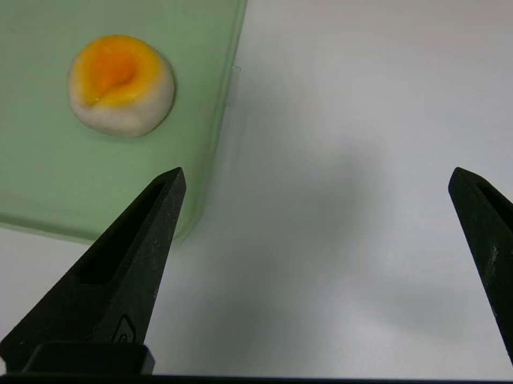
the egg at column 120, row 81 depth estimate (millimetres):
215
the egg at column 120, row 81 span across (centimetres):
6.5
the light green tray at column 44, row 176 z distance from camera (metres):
0.243
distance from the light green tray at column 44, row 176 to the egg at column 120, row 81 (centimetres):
9.3
